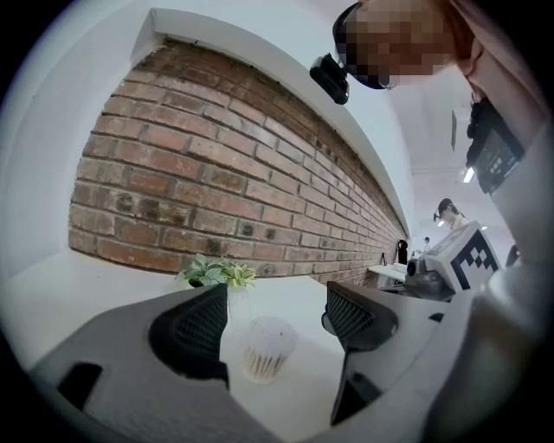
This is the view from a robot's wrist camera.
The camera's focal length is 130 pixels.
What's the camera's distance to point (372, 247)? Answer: 96.0 centimeters, roughly.
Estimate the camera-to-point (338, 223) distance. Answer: Roughly 61.8 centimeters.
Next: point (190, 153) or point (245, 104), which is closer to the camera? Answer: Point (190, 153), by the look of it.
